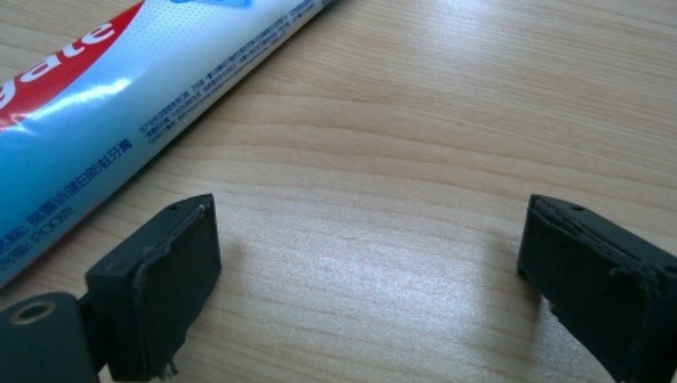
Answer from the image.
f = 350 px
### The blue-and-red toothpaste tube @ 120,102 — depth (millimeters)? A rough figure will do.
97 mm

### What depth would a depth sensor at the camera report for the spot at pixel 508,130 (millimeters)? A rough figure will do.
126 mm

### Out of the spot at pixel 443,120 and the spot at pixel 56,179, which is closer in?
the spot at pixel 56,179

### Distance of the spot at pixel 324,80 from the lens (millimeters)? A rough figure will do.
137 mm

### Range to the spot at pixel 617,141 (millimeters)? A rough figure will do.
123 mm

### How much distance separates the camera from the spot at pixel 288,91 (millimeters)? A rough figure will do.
134 mm

